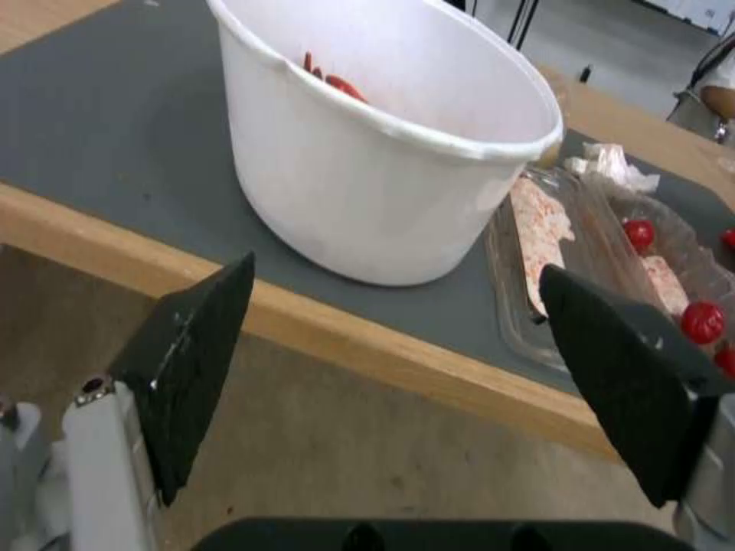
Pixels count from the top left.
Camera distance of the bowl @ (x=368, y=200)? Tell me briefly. Roughly 0.19 m.
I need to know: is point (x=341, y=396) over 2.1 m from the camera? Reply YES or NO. NO
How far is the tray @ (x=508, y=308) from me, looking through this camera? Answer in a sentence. I'd estimate 0.25 m.
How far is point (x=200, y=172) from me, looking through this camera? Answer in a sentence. The camera is 0.25 m from point (x=200, y=172).
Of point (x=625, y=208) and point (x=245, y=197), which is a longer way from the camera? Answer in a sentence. That's point (x=625, y=208).
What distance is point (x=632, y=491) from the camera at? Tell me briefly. Estimated at 1.15 m.
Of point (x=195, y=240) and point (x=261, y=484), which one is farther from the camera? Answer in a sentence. Point (x=261, y=484) sits farther back.
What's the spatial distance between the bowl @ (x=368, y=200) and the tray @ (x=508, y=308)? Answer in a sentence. They're about 0.12 m apart.
